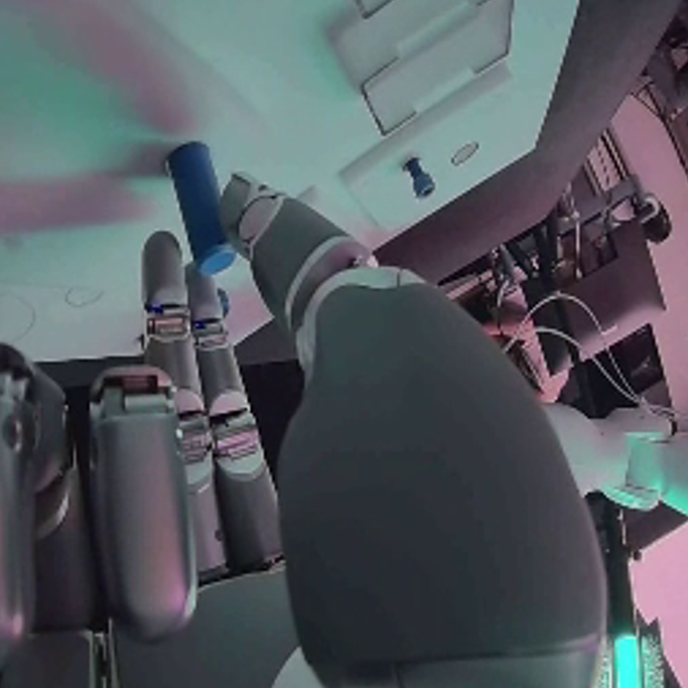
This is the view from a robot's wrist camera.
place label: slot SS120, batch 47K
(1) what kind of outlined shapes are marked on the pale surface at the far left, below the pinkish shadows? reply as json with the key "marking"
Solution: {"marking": "faint circles"}
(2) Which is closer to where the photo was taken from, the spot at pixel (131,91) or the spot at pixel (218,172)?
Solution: the spot at pixel (131,91)
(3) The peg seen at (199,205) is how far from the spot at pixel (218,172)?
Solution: approximately 5.2 centimeters
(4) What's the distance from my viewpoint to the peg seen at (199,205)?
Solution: approximately 11.5 centimeters
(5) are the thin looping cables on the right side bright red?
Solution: no, they're white
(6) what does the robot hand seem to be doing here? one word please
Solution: grasping
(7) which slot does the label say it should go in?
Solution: slot SS120
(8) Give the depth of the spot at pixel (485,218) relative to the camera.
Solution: approximately 47.6 centimeters
